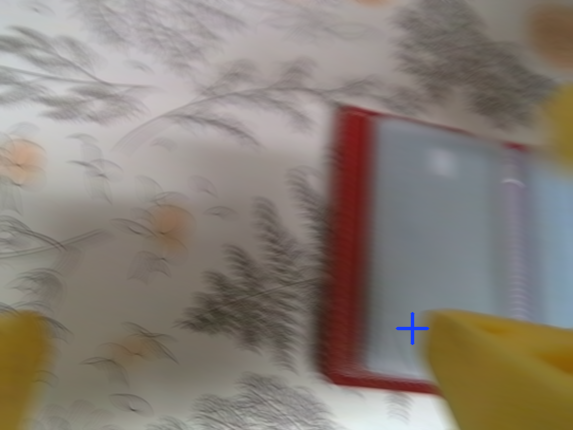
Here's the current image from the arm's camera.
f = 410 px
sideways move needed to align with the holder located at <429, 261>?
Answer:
6.8 cm to the right
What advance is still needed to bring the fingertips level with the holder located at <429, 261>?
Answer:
5.4 cm
